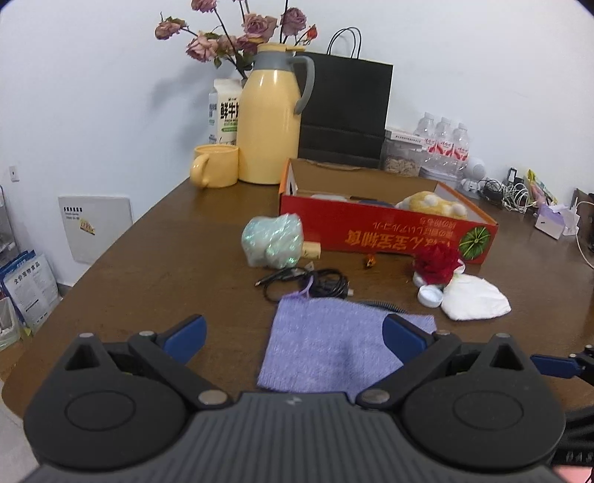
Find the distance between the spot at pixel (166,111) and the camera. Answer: roughly 28.8 inches
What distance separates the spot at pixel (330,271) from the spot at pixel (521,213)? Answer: roughly 34.3 inches
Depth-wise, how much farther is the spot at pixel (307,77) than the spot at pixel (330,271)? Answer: roughly 6.9 inches
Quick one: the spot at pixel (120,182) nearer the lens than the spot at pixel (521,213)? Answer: no
